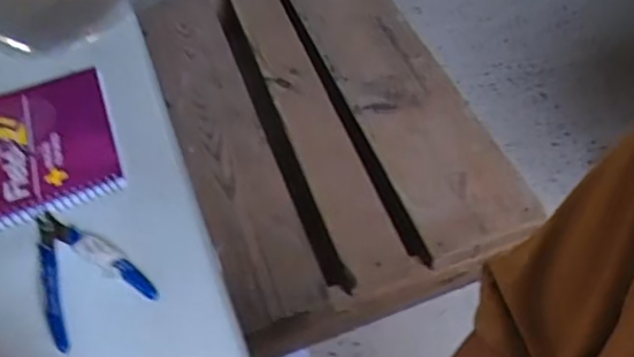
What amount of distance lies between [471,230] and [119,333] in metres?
0.88

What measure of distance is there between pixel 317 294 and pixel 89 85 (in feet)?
2.29

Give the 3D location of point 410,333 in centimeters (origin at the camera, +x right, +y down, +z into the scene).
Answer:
(18.6, 30.7, 128.6)

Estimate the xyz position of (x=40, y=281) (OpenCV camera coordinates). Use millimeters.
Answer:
(-194, 72, 459)

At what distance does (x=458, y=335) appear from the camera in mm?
1279

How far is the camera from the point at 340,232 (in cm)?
126.4

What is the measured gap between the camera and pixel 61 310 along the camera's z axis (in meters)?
0.45

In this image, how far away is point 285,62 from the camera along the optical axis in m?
1.53

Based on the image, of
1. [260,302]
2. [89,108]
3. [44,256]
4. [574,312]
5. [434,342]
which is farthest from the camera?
[434,342]

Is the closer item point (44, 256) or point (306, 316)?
point (44, 256)

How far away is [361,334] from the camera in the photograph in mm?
1288

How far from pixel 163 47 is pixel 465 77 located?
0.79 metres

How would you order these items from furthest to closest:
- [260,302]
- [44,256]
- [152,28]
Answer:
[152,28] → [260,302] → [44,256]

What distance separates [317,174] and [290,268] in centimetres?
26.2

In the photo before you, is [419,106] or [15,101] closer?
[15,101]

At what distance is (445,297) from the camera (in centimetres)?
128.6

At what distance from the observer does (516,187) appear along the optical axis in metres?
1.30

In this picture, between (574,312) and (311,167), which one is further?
(311,167)

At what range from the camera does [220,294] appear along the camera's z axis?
18.40 inches

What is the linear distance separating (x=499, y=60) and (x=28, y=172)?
4.793 feet

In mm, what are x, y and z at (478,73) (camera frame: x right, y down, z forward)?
(439, -287, 1723)

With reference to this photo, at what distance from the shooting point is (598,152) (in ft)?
5.11

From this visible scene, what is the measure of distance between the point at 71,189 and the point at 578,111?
1.41 metres
